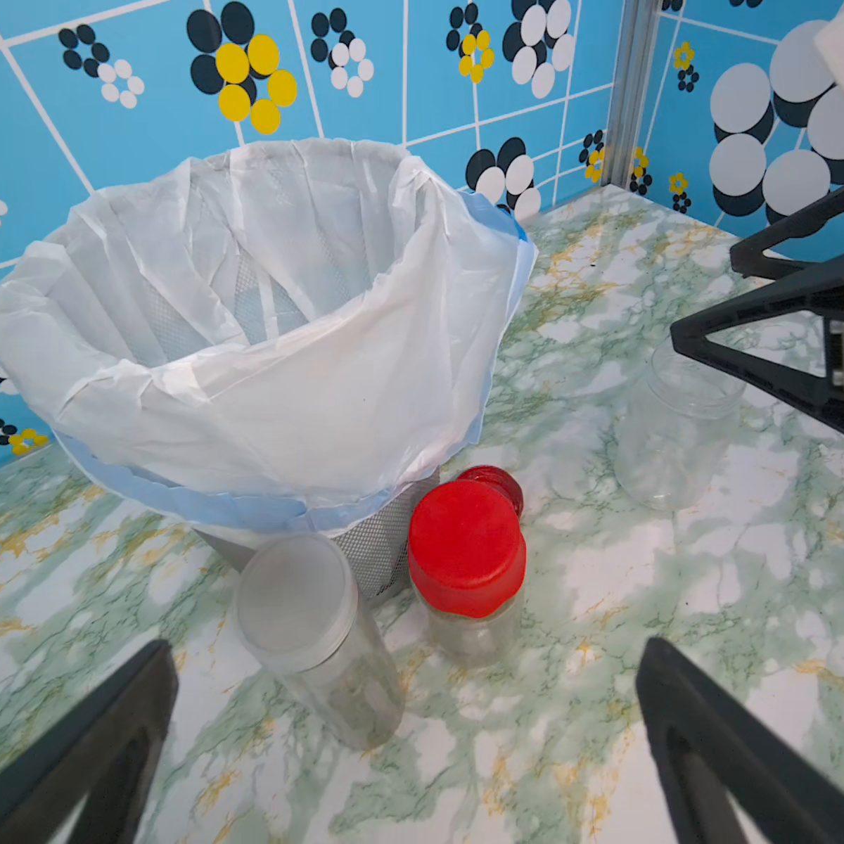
> Suppose the picture is spun 180°: on which side of the jar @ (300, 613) does the red lid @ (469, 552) land, right or left?
left
> If an outpainting tool extended the scene outward past the jar, away from the red lid, which border would grow, right or left?
left
